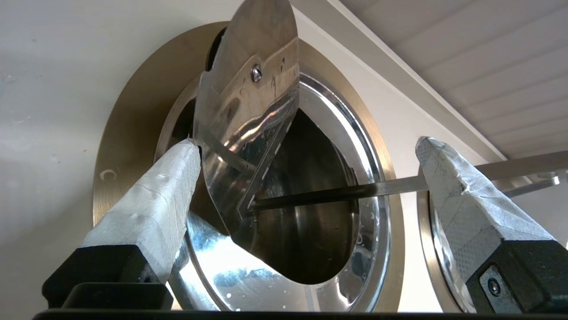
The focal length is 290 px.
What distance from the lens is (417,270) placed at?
0.344 m

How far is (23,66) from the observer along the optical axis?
5.56 inches

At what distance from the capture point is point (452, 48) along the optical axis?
0.398m

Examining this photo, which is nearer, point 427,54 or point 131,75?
point 131,75

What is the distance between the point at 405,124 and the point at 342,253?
23.6 centimetres

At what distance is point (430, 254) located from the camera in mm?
368

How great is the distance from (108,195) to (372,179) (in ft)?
0.814

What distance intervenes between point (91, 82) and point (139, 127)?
0.114 ft

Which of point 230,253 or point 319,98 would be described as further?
point 319,98

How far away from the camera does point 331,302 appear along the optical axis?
0.232 meters

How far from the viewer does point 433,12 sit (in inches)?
13.68

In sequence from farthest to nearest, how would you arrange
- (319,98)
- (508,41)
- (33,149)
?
(508,41) > (319,98) > (33,149)

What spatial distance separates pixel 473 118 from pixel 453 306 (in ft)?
1.162

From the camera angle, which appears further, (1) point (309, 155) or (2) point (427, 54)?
(2) point (427, 54)

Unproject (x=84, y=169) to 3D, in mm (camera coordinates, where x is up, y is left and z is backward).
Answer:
(-3, 105, -150)

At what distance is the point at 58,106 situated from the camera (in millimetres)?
148

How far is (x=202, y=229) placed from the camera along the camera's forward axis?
0.574 feet

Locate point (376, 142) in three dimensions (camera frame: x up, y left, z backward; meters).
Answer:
(0.023, -0.104, -0.326)

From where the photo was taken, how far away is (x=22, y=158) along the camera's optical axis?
13.4 centimetres

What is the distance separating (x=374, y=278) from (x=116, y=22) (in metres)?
0.293

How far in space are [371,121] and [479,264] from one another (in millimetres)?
255

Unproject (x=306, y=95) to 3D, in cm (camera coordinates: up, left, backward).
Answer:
(6.3, -2.1, -26.7)

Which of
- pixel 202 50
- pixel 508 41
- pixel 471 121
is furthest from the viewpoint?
pixel 471 121
